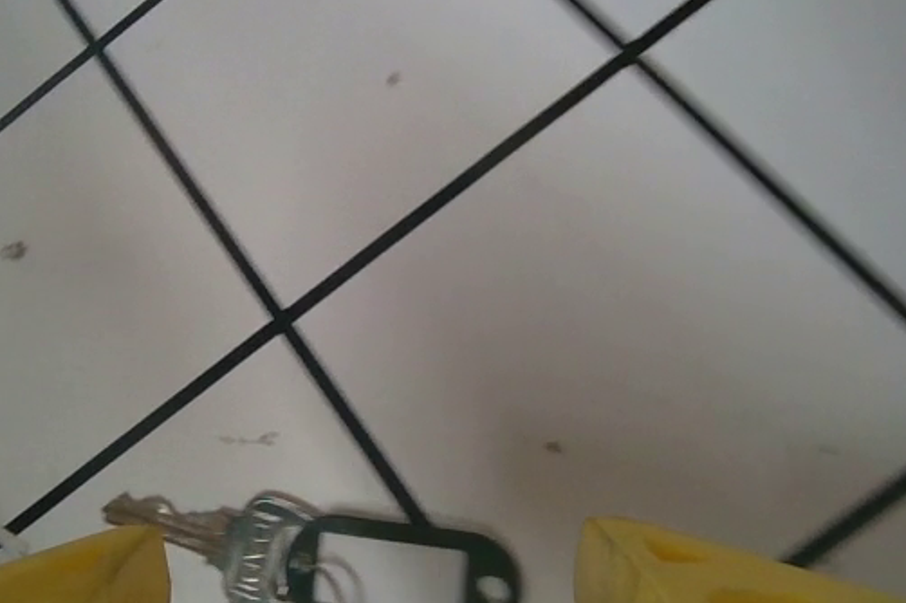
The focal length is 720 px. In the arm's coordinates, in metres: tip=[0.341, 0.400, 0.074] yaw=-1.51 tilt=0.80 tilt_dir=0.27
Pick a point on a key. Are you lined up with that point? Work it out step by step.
Key: pixel (228, 542)
Where the gripper would land, going straight down: (426, 546)
Error right in the image ≈ -0.044 m
Error up in the image ≈ 0.001 m
Image right, in the arm's axes = (cos(yaw), sin(yaw)) = (cos(-1.51), sin(-1.51)) = (0.061, -0.998)
Image up, in the arm's axes = (-sin(yaw), cos(yaw)) = (0.998, 0.061)
Move = error right × image right + error up × image up = -0.044 × (0.061, -0.998) + 0.001 × (0.998, 0.061) = (-0.002, 0.044) m
Target = tip + move = (0.341, 0.400) + (-0.002, 0.044) = (0.339, 0.444) m
Length of the move = √((-0.002)² + 0.044²) = 0.044 m
Lined up (within 0.02 m)? 0.044 ≥ 0.02, so no
